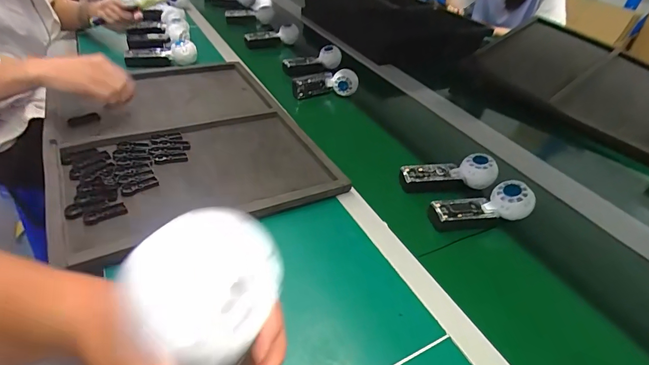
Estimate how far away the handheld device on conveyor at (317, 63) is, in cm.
102.5
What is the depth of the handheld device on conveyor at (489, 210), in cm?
59.1
